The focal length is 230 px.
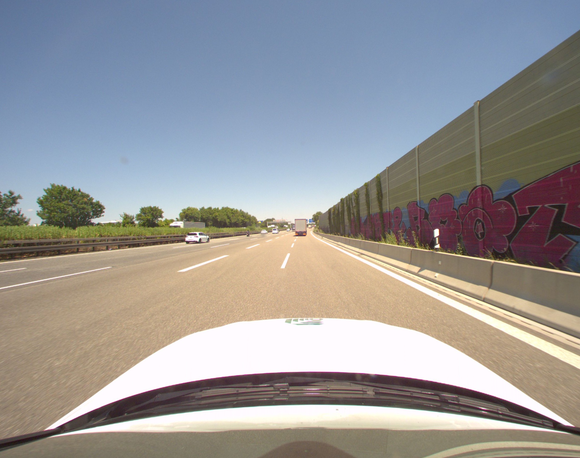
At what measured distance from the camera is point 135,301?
5.40 metres

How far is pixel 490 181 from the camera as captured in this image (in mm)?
6954

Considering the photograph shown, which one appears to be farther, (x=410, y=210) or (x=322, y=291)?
(x=410, y=210)

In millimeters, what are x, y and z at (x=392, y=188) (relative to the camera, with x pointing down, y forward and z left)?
(-2554, 14540, -6524)

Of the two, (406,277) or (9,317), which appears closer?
(9,317)

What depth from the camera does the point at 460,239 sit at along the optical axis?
834cm

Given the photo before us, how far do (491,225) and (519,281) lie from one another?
145 inches

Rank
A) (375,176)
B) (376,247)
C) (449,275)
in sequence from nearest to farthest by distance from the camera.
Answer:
(449,275) → (376,247) → (375,176)

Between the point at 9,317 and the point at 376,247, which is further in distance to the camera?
the point at 376,247

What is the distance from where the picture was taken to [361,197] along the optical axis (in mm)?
22126

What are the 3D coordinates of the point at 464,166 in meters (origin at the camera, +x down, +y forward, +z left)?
(-2.19, 8.02, -6.23)

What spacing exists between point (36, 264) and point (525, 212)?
2021 centimetres

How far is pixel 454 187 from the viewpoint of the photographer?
28.2ft

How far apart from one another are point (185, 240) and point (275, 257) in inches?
718

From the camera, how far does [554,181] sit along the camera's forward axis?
16.9 feet

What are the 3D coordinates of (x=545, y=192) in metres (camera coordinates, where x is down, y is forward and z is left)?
(-0.87, 5.36, -6.19)

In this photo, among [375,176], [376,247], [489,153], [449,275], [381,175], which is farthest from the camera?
[375,176]

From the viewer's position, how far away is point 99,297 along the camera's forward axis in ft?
19.4

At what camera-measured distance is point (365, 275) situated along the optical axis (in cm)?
759

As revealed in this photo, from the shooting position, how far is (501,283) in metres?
4.44

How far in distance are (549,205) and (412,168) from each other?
23.2 ft

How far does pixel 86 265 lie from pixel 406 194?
651 inches

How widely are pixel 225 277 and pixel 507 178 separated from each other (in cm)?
901
